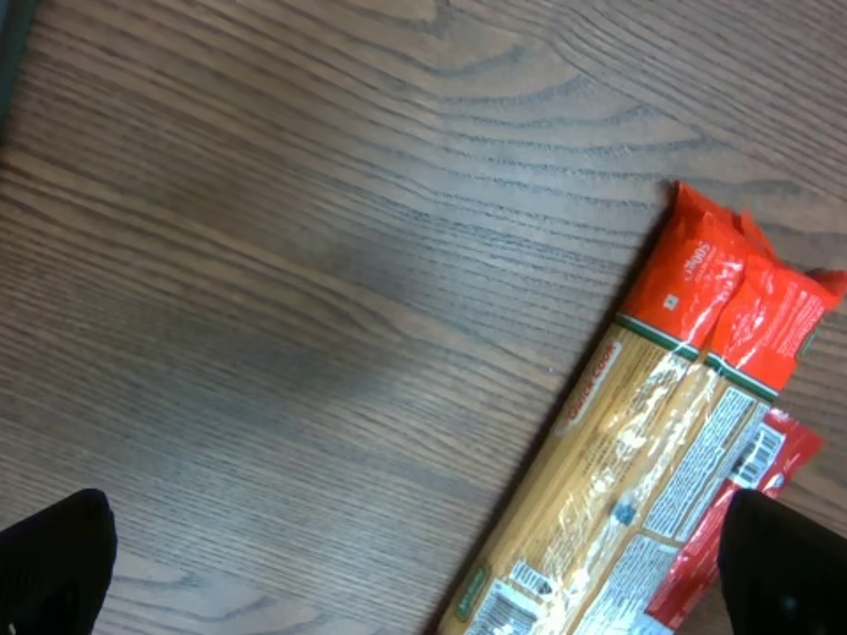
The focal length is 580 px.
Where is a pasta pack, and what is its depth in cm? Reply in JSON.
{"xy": [697, 351], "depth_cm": 24.7}
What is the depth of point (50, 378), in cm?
25.6
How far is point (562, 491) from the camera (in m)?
0.263
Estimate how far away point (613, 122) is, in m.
0.257
